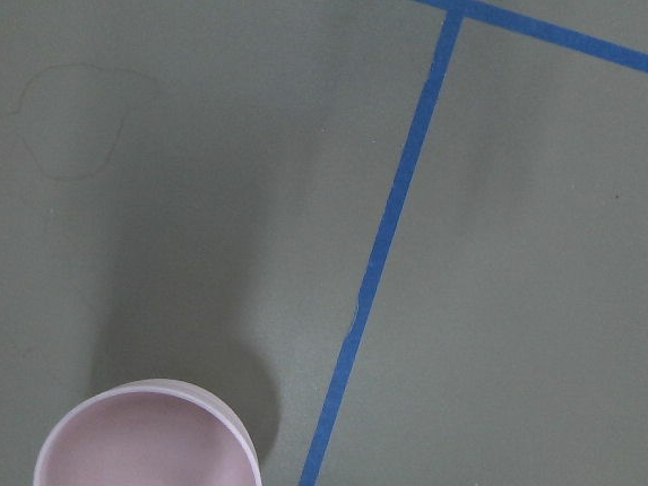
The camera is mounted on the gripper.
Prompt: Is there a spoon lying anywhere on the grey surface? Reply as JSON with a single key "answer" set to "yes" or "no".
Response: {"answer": "no"}

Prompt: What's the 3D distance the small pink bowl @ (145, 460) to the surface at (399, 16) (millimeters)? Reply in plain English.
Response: roughly 309 mm

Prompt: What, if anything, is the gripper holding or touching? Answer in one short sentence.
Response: No gripper is visible, so I can't tell whether it is holding or touching anything.

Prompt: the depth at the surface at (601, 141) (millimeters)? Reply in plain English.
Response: 315 mm or so.

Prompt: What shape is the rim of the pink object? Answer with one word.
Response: Round

